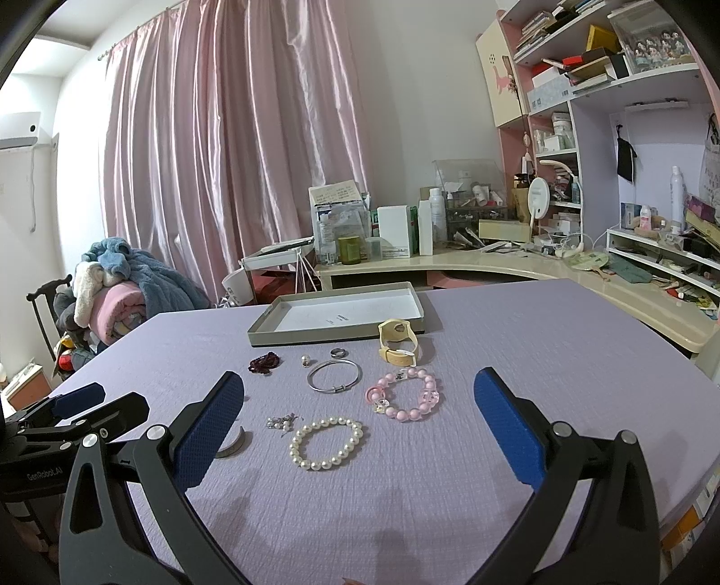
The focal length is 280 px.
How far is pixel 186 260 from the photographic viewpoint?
49.94 inches

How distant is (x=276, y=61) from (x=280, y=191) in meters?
0.717

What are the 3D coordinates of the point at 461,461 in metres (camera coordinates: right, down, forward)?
(0.088, 0.146, 0.197)

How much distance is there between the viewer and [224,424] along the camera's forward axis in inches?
3.34

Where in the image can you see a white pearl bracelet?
(326, 443)

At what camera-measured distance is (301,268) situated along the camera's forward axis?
89.1cm

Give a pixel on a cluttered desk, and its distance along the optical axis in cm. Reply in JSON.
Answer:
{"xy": [495, 263], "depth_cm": 79.3}

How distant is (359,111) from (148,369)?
1194 mm

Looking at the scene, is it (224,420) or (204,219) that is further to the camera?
(204,219)

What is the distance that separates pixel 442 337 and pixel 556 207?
89.6cm

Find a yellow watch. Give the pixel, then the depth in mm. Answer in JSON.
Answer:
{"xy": [398, 341], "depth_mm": 412}

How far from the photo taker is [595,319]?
36.1 cm

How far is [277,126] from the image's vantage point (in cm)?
106.2

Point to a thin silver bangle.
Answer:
(334, 375)

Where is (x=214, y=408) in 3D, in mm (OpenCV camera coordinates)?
(-50, 40, 80)

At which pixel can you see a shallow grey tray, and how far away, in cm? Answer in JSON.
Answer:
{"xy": [266, 322], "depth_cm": 51.9}

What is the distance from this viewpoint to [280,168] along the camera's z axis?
3.697 feet

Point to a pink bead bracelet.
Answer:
[403, 394]

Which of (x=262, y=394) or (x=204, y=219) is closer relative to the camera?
(x=262, y=394)

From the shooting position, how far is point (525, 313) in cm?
43.1

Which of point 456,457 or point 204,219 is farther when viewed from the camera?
point 204,219

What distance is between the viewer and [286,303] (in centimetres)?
61.4

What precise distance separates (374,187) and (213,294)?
970 millimetres
